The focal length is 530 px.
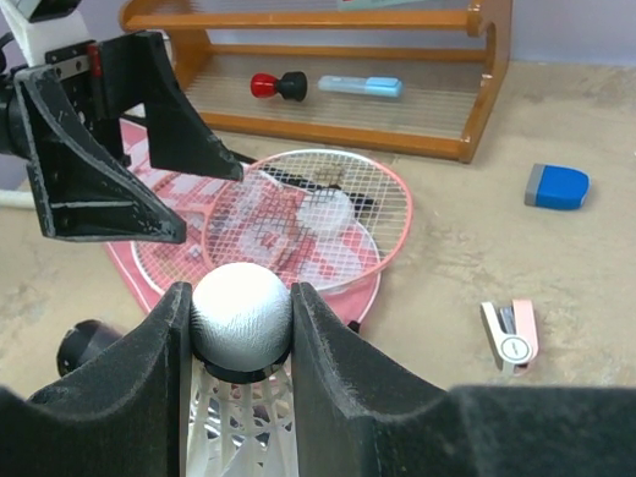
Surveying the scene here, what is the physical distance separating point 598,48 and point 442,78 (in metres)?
0.179

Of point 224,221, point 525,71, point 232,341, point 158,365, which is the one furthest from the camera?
point 525,71

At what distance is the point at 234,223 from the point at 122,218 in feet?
1.099

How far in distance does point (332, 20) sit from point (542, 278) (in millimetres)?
346

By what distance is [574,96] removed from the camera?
658mm

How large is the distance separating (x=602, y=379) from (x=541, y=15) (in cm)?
44.3

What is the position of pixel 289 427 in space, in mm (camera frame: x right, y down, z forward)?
(-8, 52, 145)

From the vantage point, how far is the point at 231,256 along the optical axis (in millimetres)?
602

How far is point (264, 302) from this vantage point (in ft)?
0.424

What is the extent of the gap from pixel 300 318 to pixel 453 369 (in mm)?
401

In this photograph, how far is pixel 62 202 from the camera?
0.294 meters

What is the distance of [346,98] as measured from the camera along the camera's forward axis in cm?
74.8

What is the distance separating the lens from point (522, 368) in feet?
1.552

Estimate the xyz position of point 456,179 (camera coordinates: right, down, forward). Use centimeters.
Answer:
(15.3, -6.6, 61.9)

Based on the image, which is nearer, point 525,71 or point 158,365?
point 158,365

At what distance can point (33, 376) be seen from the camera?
0.582 metres

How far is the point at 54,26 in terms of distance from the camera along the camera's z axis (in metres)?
0.299

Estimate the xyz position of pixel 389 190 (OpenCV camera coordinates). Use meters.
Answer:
(0.080, -0.056, 0.629)

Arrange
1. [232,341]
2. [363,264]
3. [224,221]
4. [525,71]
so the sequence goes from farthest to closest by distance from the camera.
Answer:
[525,71], [224,221], [363,264], [232,341]

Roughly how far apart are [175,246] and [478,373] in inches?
14.39

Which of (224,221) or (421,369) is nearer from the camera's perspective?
(421,369)

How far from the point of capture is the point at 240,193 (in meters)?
0.661

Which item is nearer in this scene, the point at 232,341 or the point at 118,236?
the point at 232,341
